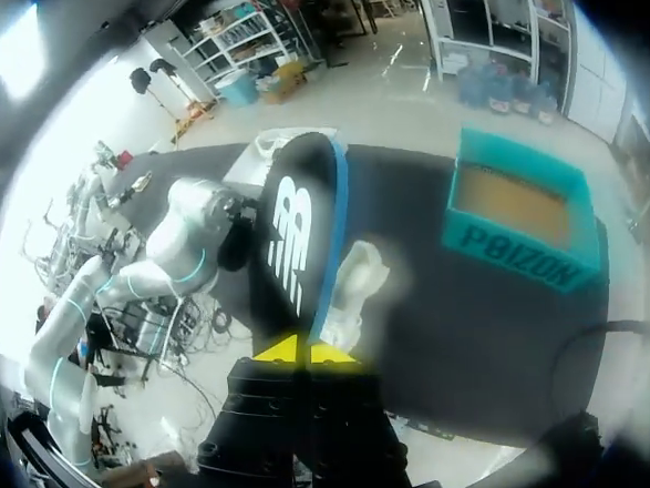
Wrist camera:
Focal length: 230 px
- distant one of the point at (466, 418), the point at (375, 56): The point at (375, 56)
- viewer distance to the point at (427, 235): 550 millimeters
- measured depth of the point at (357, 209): 657 millimeters
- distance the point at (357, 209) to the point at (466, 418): 614 millimeters
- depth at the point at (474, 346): 396 millimeters
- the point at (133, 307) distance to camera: 1400 millimeters
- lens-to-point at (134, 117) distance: 2725 millimeters
